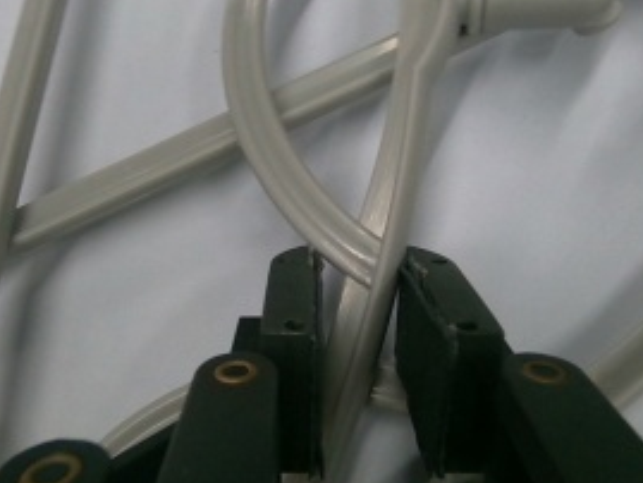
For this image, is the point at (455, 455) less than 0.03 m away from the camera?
nope
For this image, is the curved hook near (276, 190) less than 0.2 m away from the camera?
yep
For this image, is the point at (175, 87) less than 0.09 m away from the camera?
nope
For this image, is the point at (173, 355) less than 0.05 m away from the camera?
nope
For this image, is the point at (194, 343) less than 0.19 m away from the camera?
yep
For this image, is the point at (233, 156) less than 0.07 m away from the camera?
nope
